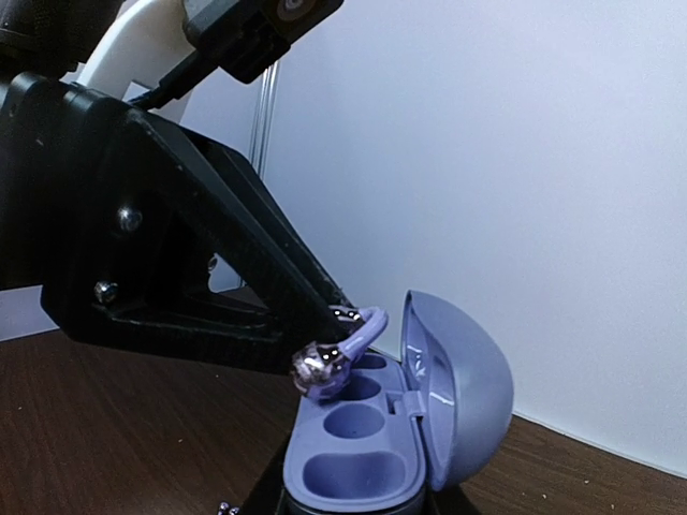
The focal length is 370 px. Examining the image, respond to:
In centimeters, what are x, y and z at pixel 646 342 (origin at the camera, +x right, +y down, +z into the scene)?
(46.2, 13.6, 42.2)

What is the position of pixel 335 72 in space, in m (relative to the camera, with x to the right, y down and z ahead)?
(-0.028, -0.393, 0.717)

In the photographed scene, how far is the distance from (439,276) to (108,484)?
1.933 feet

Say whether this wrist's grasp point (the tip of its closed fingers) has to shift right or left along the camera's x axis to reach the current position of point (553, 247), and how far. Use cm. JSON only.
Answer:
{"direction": "right", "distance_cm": 31.8}

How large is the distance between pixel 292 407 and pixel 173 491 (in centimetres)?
22.3

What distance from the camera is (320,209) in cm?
78.1

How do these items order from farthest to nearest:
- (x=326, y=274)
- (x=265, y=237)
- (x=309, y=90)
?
(x=309, y=90)
(x=326, y=274)
(x=265, y=237)

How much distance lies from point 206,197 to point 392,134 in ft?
2.058

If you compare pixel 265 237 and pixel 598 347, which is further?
pixel 598 347

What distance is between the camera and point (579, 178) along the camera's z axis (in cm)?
47.1

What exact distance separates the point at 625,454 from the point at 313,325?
68.2 centimetres

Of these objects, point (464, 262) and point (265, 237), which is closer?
point (265, 237)

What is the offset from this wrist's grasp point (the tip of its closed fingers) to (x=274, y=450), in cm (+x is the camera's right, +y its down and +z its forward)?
(-9.5, 19.0, 31.4)

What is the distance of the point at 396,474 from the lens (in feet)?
0.192

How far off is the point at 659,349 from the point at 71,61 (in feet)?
2.316

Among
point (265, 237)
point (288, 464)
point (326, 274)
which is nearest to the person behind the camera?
point (288, 464)

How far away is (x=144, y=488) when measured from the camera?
0.968 feet

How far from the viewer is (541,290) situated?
0.526 metres

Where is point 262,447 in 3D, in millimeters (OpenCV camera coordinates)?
(-108, 242, 405)

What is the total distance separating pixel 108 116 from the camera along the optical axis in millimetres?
70

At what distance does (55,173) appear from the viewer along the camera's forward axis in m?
0.070

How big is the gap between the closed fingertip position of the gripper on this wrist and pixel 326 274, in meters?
0.053

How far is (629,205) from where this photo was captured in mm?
427

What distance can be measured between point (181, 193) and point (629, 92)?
0.610m

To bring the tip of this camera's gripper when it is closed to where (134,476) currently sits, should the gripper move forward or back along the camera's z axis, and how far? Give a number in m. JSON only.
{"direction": "forward", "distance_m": 0.213}

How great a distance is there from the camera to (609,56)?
405 mm
